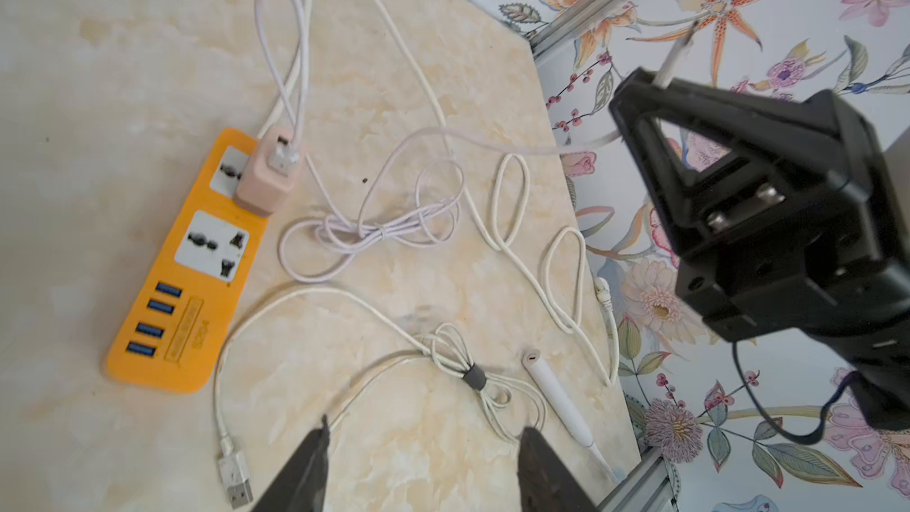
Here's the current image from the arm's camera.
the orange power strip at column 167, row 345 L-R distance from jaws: left: 5.5 inches
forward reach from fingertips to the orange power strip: 3.7 inches
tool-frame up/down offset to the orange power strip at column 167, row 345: down: 2.0 inches
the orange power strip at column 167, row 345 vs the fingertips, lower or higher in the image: higher
